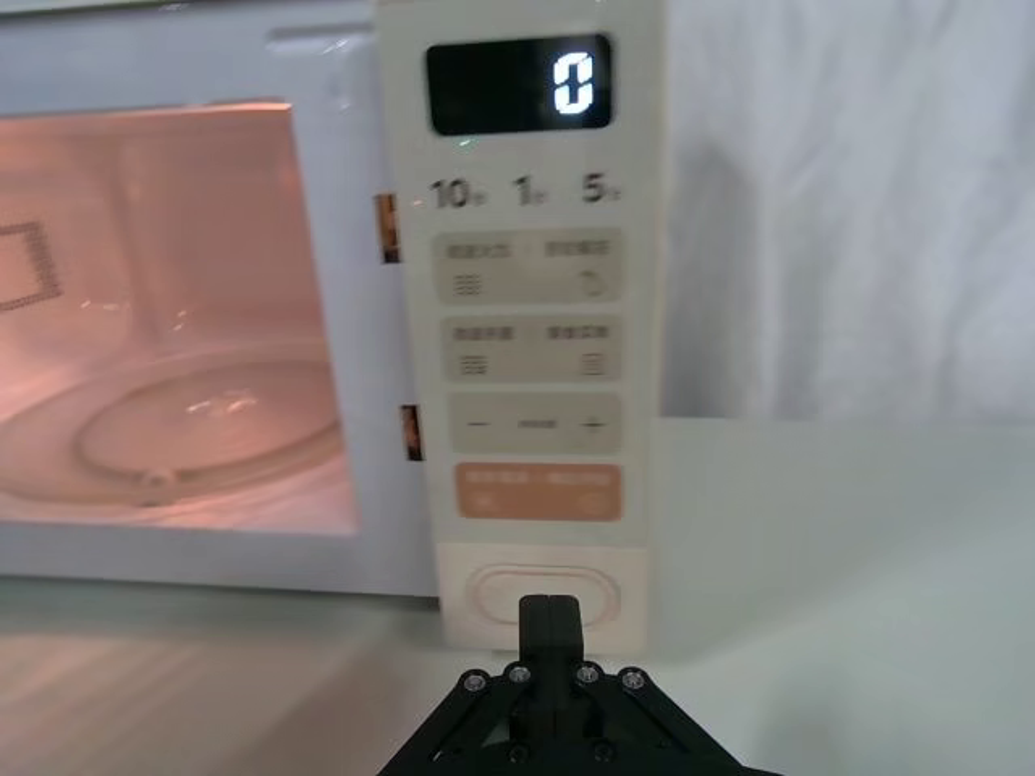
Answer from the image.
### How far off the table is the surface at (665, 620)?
It's 0 millimetres up.

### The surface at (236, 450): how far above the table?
It's 48 millimetres up.

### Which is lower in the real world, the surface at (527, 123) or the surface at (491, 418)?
It's the surface at (491, 418).

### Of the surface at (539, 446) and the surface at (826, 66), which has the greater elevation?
The surface at (826, 66) is higher.

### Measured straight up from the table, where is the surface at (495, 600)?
Its height is 38 millimetres.

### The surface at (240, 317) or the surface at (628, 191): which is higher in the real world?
It's the surface at (628, 191).

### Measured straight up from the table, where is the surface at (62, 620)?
It's 0 millimetres up.

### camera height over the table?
The camera is at 211 millimetres.

